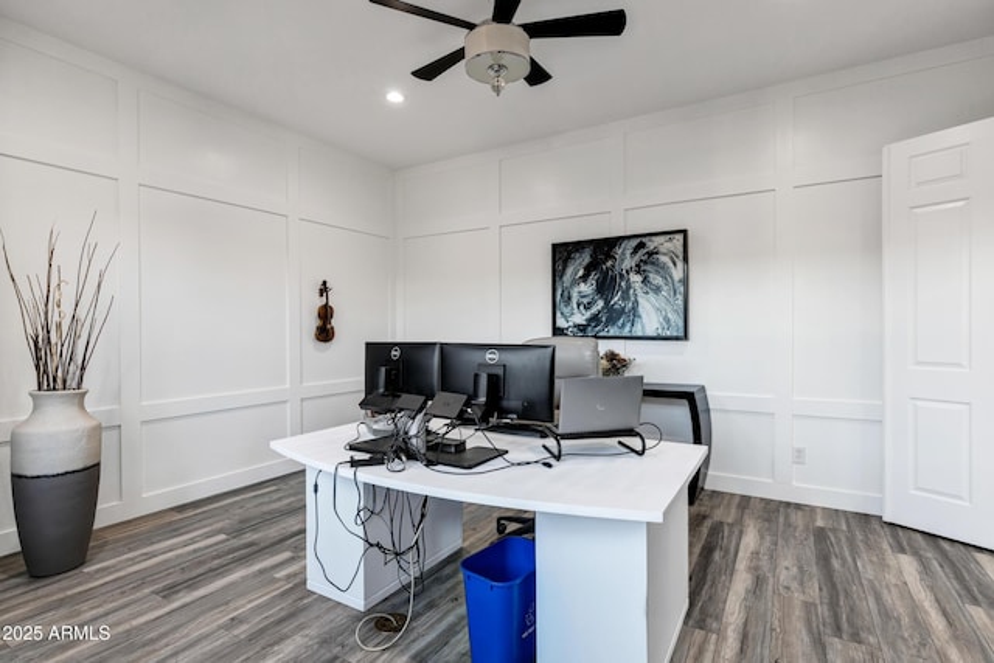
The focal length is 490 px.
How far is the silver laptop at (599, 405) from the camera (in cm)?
194.2
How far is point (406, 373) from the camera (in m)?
2.19
